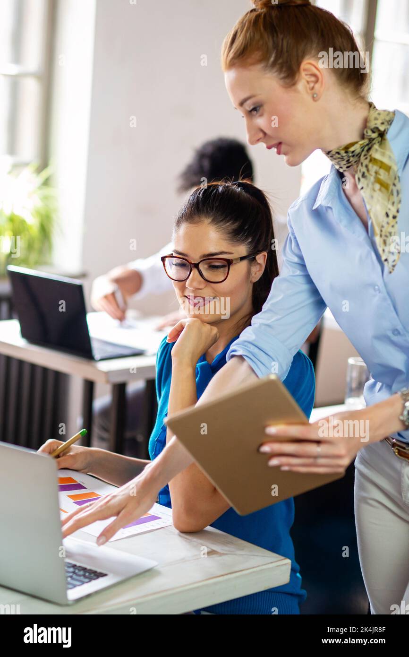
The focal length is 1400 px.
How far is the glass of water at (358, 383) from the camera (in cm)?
327.8
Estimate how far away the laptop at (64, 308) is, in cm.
346.6
